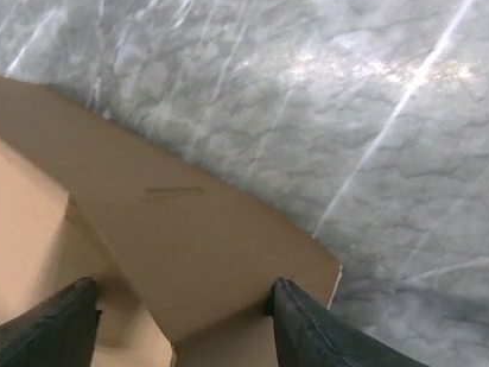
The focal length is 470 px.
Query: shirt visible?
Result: No
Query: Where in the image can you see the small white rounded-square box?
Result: I can't see the small white rounded-square box here.
